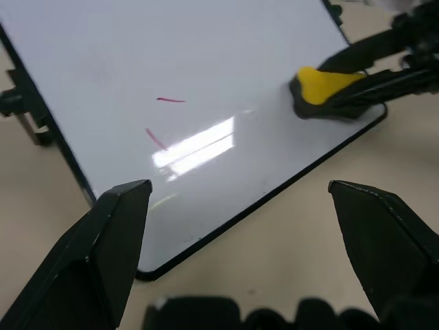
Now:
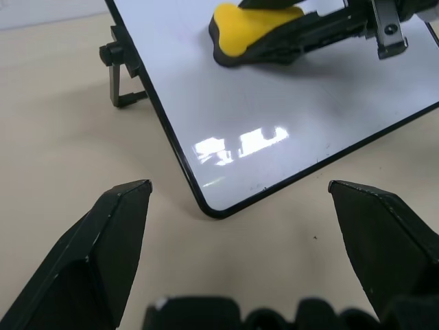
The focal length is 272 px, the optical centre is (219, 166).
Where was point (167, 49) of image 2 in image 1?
[82, 91]
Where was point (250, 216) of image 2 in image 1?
[187, 268]
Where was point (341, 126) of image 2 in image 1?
[279, 158]
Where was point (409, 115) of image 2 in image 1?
[344, 138]
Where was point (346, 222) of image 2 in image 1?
on the gripper
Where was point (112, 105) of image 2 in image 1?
[33, 144]
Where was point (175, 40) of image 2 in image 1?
[90, 80]
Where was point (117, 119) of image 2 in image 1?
[38, 162]
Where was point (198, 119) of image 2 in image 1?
[122, 168]
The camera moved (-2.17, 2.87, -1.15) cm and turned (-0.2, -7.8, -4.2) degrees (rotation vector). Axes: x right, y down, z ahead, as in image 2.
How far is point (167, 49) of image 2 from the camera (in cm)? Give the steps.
Match in image 1: (82, 91)
Lens distortion: small
Without the rotation = (82, 91) rotated by (0.2, 7.8, 4.2) degrees = (131, 86)
Parallax in y = 86 − 49 = 37 px
Pixels from centre = 86 − 166 = -80 px
Depth = (focal length × move down − pixels from centre × move ahead) ÷ parallax = (272 × 2.87 − (-80) × (-1.15)) ÷ 37 = (780.64 − 92) ÷ 37 = 688.64 ÷ 37 = 18.6 cm
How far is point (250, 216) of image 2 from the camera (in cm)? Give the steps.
Match in image 1: (187, 268)
Lens distortion: small
Without the rotation = (187, 268) rotated by (0.2, 7.8, 4.2) degrees = (217, 265)
Parallax in y = 265 − 216 = 49 px
Pixels from centre = 265 − 166 = 99 px
Depth = (focal length × move down − pixels from centre × move ahead) ÷ parallax = (272 × 2.87 − 99 × (-1.15)) ÷ 49 = (780.64 − (-113.85)) ÷ 49 = 894.49 ÷ 49 = 18.3 cm
